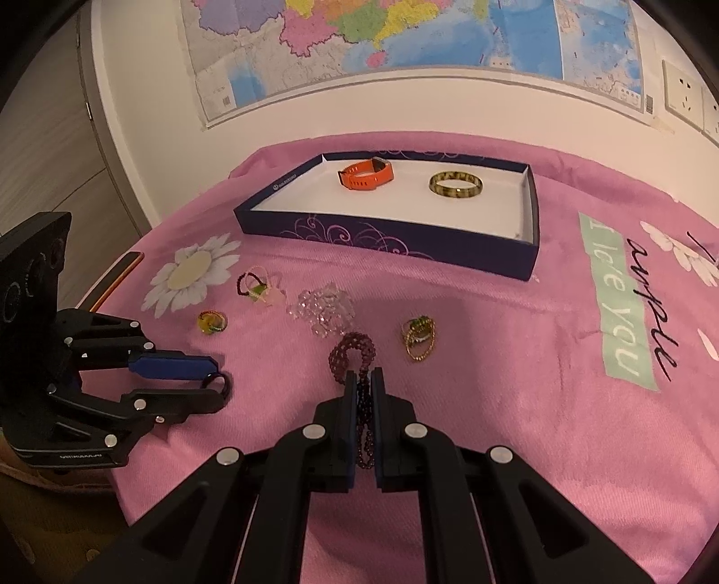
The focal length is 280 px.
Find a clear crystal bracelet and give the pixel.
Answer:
(324, 308)

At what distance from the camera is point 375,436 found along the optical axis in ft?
0.264

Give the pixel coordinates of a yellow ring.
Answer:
[211, 321]

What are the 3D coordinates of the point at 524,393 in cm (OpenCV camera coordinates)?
(8.5, 4.3, 12.1)

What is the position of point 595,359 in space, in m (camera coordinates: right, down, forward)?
(0.141, 0.029, 0.120)

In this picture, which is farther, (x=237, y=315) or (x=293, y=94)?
(x=293, y=94)

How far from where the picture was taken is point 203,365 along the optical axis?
15.2 cm

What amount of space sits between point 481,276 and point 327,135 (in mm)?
422

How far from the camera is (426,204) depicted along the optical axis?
0.267 metres

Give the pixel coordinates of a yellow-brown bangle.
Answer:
[456,184]

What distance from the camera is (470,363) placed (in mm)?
140

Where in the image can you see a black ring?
[219, 385]

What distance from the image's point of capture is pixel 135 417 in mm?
96

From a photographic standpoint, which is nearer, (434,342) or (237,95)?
(434,342)

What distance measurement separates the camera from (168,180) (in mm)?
801

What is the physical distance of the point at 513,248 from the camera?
16.1 cm

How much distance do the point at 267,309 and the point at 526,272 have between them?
0.191 metres

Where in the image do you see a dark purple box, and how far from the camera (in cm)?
(405, 245), 20.6 cm

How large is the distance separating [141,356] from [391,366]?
15.3cm

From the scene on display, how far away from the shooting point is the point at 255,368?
161 mm

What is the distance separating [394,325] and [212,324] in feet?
0.436

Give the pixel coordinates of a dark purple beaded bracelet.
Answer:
[353, 353]
